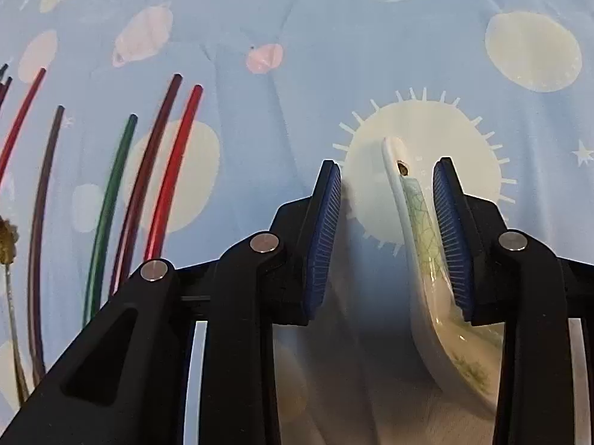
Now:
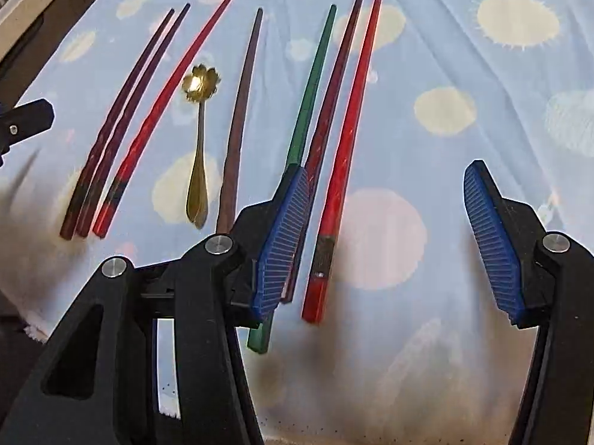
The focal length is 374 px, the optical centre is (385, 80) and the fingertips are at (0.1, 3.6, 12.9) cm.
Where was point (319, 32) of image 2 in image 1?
[108, 173]
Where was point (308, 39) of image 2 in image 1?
[97, 186]
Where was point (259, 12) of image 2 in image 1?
[58, 114]
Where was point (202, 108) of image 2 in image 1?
[9, 277]
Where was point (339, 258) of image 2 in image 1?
out of view
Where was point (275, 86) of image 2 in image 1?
[64, 266]
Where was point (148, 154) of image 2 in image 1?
out of view
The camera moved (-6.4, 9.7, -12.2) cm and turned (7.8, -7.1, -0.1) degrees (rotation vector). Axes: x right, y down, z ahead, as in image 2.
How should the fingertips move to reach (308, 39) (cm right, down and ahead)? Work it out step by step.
In image 1: (97, 186)
Lens distortion: too large to triangulate
Depth ≈ 26.0 cm
Right of the camera ≈ -5.5 cm
Down from the camera ≈ -2.9 cm
From the fingertips = (right, down, depth) - fingertips = (-5.5, -2.9, 26.0) - (0.1, 3.6, 12.9) = (-5.6, -6.5, 13.1) cm
Between the fingers? no
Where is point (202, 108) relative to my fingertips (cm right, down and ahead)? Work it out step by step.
In image 1: (9, 277)
Lens distortion: too large to triangulate
Depth ≈ 22.2 cm
Right of the camera ≈ -11.9 cm
Down from the camera ≈ 1.8 cm
From the fingertips = (right, down, depth) - fingertips = (-11.9, 1.8, 22.2) - (0.1, 3.6, 12.9) = (-12.0, -1.8, 9.3) cm
Between the fingers? no
